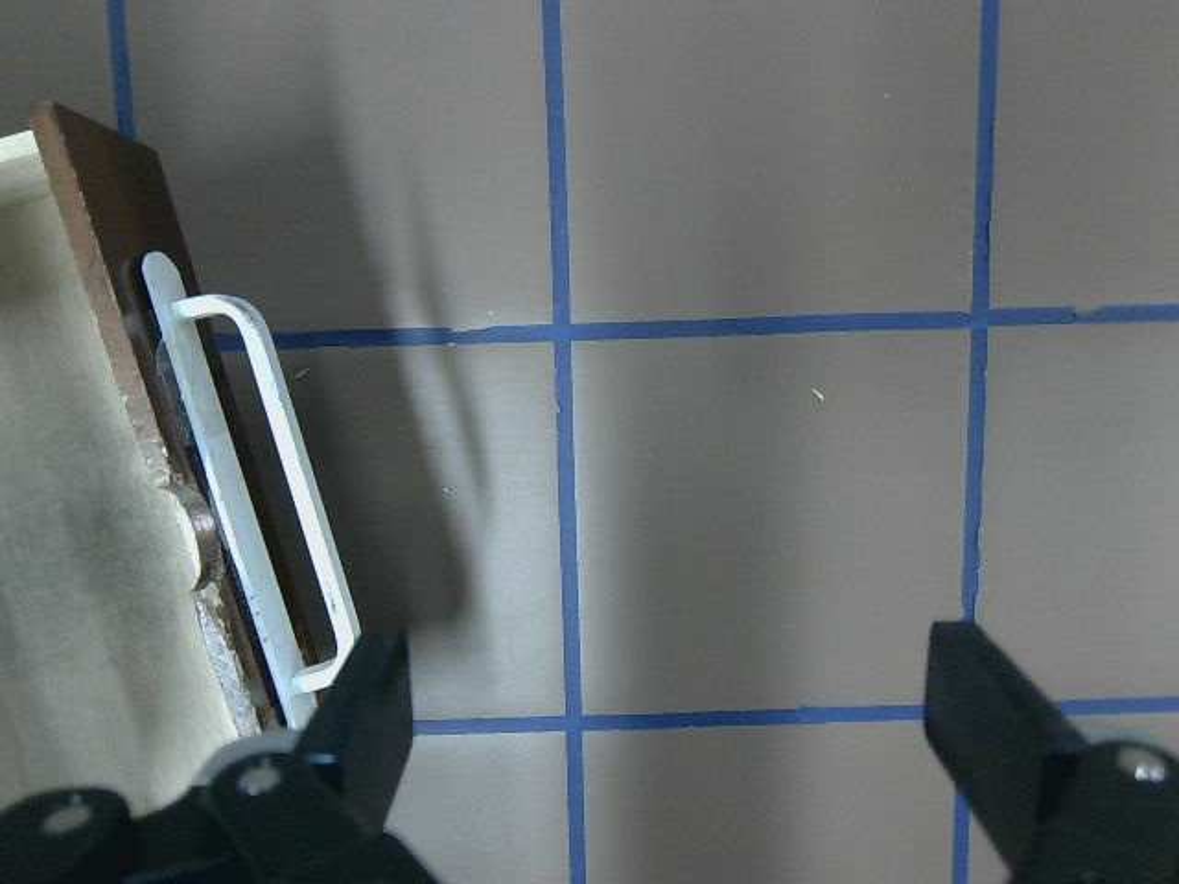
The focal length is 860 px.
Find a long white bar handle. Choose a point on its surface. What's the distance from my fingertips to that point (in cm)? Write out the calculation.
Where the fingertips would meet: pixel (666, 647), depth ≈ 15.9 cm
Long white bar handle: pixel (177, 312), depth ≈ 33.8 cm
Forward = object depth − fingertip depth = 33.8 − 15.9 = 17.9 cm
Right of the fingertips ≈ -17.9 cm
Down from the fingertips ≈ -8.8 cm
Distance = √(forward² + right² + down²) = √(17.9² + (-17.9)² + (-8.8)²) = 26.8 cm
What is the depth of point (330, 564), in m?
0.36
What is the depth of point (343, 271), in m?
0.48
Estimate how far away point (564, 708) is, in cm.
52.0
